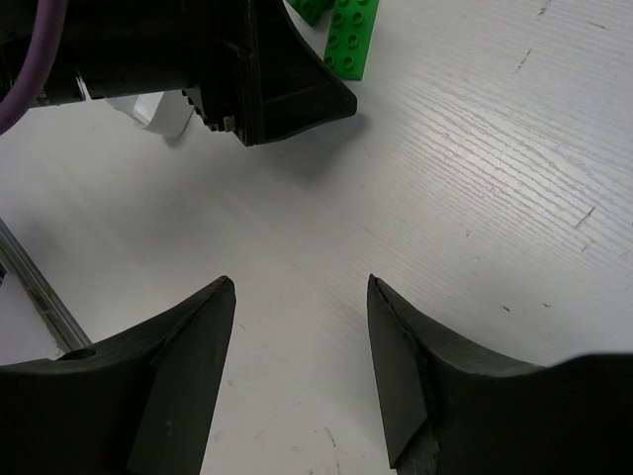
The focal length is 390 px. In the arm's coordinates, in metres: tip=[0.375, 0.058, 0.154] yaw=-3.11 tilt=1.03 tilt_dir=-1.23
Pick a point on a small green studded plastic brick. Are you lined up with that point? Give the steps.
Small green studded plastic brick: pixel (343, 29)
Going straight down, the gripper lands at: (398, 279)
Offset right in the image ≈ -0.035 m
Offset up in the image ≈ 0.185 m
Image right, in the arm's axes = (cos(yaw), sin(yaw)) = (cos(-3.11), sin(-3.11)) = (-1.000, -0.032)
Image up, in the arm's axes = (-sin(yaw), cos(yaw)) = (0.032, -1.000)
Move = offset right · image right + offset up · image up = -0.035 · (-1.000, -0.032) + 0.185 · (0.032, -1.000) = (0.041, -0.184) m
Target = tip + move = (0.375, 0.058) + (0.041, -0.184) = (0.416, -0.126) m
Length of the move = √(0.041² + (-0.184)²) = 0.189 m
Lined up (within 0.02 m)? 0.189 ≥ 0.02, so no
